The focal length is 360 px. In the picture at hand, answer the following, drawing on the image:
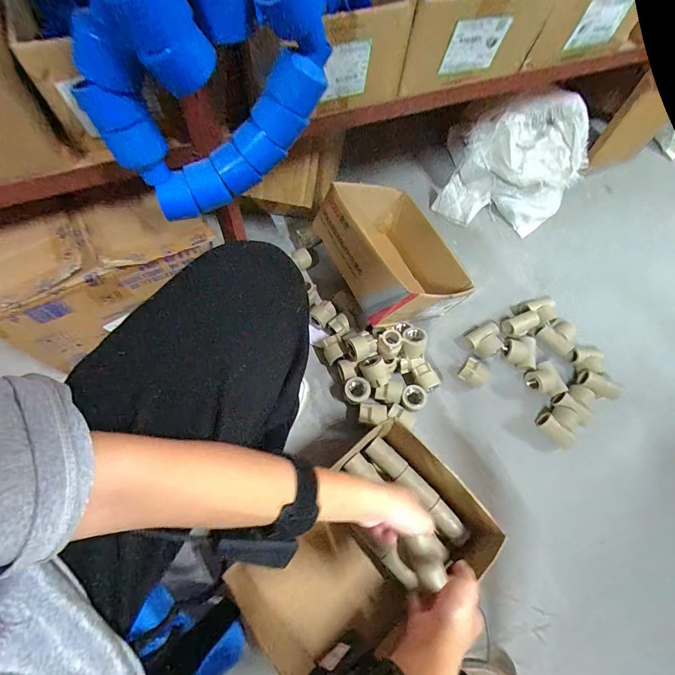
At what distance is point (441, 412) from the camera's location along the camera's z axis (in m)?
0.67

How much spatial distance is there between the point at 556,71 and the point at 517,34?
0.518 ft

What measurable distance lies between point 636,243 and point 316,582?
98.7cm

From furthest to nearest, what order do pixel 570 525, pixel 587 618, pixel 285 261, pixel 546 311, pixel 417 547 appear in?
pixel 546 311
pixel 570 525
pixel 587 618
pixel 417 547
pixel 285 261

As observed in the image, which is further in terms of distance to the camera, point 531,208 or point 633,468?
point 531,208

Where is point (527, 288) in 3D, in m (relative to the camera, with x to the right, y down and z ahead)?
(0.413, -0.106, 0.782)

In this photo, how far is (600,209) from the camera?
0.87m

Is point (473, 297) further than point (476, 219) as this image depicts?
No

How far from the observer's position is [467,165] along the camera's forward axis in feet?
2.69

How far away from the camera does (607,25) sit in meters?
0.54

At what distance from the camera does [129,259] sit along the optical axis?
1.600ft

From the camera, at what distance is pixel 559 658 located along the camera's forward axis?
1.688 ft

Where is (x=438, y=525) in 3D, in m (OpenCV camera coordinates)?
(0.151, 0.280, 0.537)

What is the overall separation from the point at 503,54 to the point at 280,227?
20.49 inches

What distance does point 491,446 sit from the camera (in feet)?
2.15

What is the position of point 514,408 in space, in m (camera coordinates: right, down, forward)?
(0.333, 0.134, 0.677)

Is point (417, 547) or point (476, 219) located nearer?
point (417, 547)

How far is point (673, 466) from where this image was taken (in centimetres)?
61.8

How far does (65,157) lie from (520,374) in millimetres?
771

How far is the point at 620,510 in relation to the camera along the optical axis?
1.919 ft

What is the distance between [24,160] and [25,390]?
1.133 feet

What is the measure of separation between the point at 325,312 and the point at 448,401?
293mm

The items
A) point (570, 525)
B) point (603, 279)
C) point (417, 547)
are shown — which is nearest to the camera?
point (417, 547)
